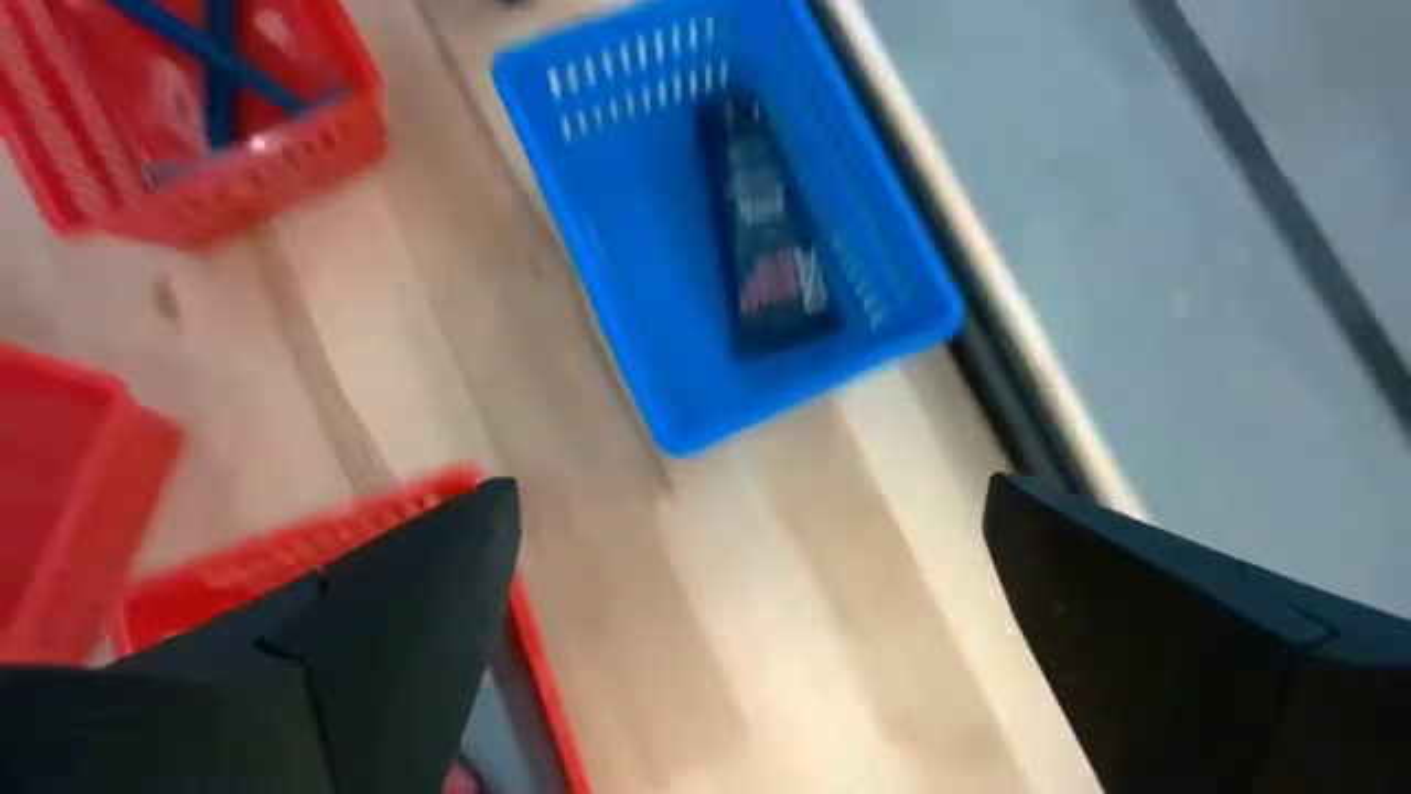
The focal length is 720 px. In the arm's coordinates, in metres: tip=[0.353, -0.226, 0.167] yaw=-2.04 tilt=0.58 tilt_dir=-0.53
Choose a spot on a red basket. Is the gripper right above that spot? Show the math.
Red basket: pixel (71, 503)
Going straight down, the gripper lands at: (708, 541)
Offset right in the picture ≈ -0.195 m
Offset up in the picture ≈ 0.008 m
Picture right, in the arm's axes = (cos(yaw), sin(yaw)) = (cos(-2.04), sin(-2.04)) = (-0.452, -0.892)
Picture up, in the arm's axes = (-sin(yaw), cos(yaw)) = (0.892, -0.452)
Move = offset right · picture right + offset up · picture up = -0.195 · (-0.452, -0.892) + 0.008 · (0.892, -0.452) = (0.095, 0.170) m
Target = tip + move = (0.353, -0.226) + (0.095, 0.170) = (0.448, -0.056) m
Length of the move = √(0.095² + 0.170²) = 0.195 m
Lined up (within 0.02 m)? 0.195 ≥ 0.02, so no
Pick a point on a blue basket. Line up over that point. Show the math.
Blue basket: pixel (605, 84)
Going straight down, the gripper lands at: (708, 541)
Offset right in the picture ≈ -0.042 m
Offset up in the picture ≈ 0.167 m
Picture right, in the arm's axes = (cos(yaw), sin(yaw)) = (cos(-2.04), sin(-2.04)) = (-0.452, -0.892)
Picture up, in the arm's axes = (-sin(yaw), cos(yaw)) = (0.892, -0.452)
Move = offset right · picture right + offset up · picture up = -0.042 · (-0.452, -0.892) + 0.167 · (0.892, -0.452) = (0.168, -0.038) m
Target = tip + move = (0.353, -0.226) + (0.168, -0.038) = (0.521, -0.264) m
Length of the move = √(0.168² + (-0.038)²) = 0.172 m
Lined up before moving (within 0.02 m)? 0.172 ≥ 0.02, so no
